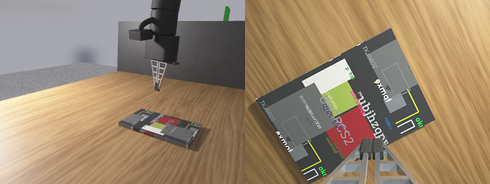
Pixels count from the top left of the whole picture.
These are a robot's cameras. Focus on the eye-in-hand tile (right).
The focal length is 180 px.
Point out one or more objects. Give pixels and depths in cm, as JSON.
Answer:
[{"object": "book", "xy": [346, 105], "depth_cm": 23.9}]

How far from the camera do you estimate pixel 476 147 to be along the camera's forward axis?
0.25 m

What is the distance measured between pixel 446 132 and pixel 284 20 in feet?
0.89

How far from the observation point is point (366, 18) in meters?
0.23

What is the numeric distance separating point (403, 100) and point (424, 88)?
0.04m

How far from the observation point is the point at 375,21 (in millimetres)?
231

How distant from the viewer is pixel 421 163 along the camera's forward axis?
0.26 metres

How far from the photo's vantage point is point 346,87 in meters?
0.24

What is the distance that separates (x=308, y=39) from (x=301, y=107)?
3.55 inches

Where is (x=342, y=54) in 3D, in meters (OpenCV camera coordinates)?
(-0.032, -0.048, 0.229)

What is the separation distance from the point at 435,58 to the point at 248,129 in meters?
0.28

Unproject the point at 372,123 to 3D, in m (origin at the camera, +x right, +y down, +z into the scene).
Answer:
(0.007, 0.044, 0.242)

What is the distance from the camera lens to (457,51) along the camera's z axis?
232mm

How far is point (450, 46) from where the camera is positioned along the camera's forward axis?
9.11 inches

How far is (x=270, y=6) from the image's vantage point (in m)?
0.23
